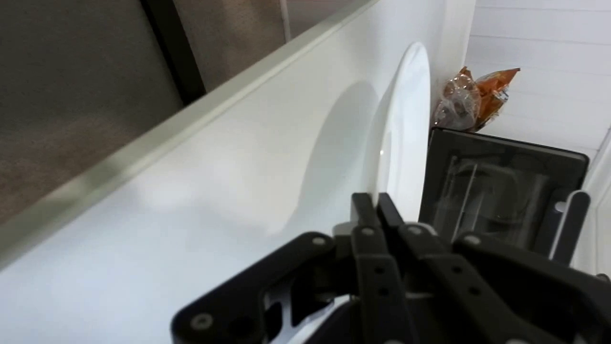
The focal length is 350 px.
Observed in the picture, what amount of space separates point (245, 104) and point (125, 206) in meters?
0.07

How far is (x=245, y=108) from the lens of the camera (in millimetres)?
157

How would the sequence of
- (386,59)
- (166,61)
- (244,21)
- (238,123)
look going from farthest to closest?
(244,21)
(166,61)
(386,59)
(238,123)

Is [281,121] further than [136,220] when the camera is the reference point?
Yes

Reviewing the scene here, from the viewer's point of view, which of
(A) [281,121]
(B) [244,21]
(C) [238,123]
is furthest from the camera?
(B) [244,21]

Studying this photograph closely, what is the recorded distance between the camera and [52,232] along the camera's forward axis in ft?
0.33

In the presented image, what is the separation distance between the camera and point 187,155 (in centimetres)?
13.4

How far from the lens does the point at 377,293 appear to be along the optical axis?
0.09 metres

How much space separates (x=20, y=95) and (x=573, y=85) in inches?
51.15

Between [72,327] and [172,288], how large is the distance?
0.125 feet

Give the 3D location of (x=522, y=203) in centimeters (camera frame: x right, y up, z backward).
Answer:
(27.4, -3.8, -44.5)

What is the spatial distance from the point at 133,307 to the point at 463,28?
0.67 metres

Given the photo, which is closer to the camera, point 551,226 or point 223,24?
point 551,226

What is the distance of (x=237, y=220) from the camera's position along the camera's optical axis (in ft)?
0.56

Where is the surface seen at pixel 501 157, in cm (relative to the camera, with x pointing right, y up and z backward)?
(24.7, 2.0, -44.4)

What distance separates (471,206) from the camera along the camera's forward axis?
46.0 cm

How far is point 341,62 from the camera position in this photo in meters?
0.23

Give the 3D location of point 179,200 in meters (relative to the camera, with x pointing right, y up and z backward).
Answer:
(-0.049, -0.011, -0.136)

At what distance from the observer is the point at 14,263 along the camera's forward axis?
9.2 centimetres

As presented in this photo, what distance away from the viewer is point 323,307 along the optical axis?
0.12 metres

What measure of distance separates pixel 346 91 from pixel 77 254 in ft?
0.62

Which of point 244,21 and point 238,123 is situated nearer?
point 238,123

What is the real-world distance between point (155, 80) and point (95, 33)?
185 millimetres
